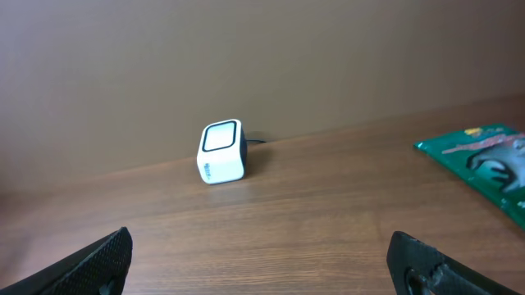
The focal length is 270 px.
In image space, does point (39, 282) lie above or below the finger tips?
Below.

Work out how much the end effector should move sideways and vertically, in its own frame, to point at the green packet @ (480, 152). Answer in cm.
Right 31.6 cm; down 9.4 cm.

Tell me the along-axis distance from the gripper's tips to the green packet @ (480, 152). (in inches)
~10.8 in.

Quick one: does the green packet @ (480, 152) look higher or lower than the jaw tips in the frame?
Higher.

